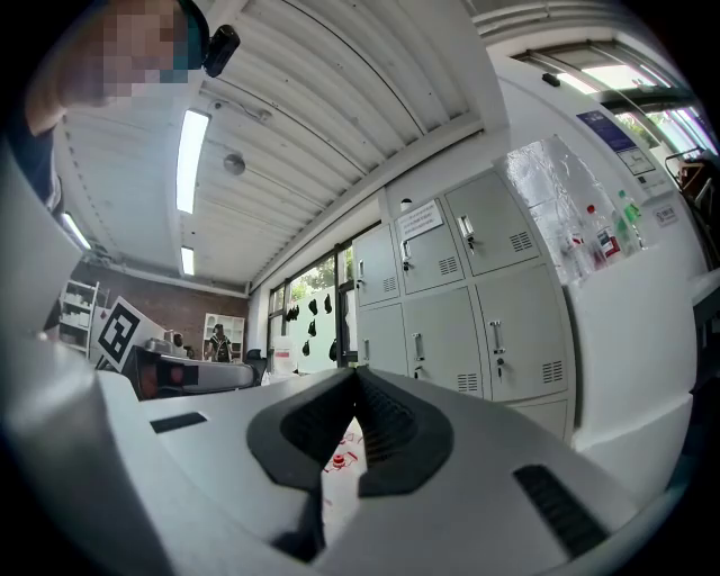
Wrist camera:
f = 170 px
**Can you tell how far the lockers at x=473, y=305 is from the camera? Give it in cm. Just the number.**
54.6

**Can you tell how far the surface at x=232, y=315 is from the camera? Give it in cm. Just the number.**
359.5

**Can you tell how far the surface at x=447, y=219 is from the camera? Give it in cm. Just the number.**
65.8

**Can you tell how far the surface at x=354, y=167 is from the camera? Give it in cm. Just the number.**
162.6

